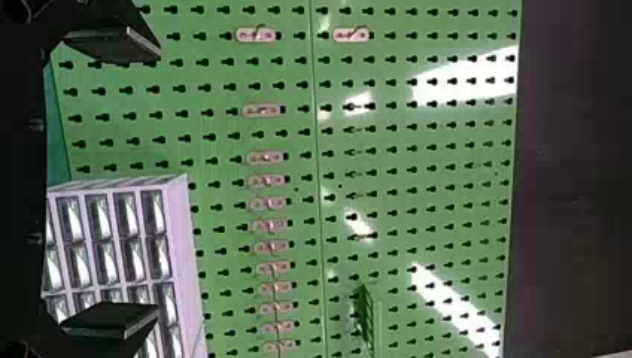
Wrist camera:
sensor-to-spot at pixel (157, 172) distance: 0.655 m
the spot at pixel (379, 18) observed depth: 0.685 m
the spot at pixel (188, 182) depth: 0.671 m
distance between the spot at pixel (188, 182) and the spot at pixel (359, 160): 0.373 m
depth at the spot at pixel (181, 336): 0.559 m
the spot at pixel (401, 172) to the spot at pixel (550, 30) straight line: 0.548 m
distance from camera to the spot at pixel (359, 160): 0.726 m
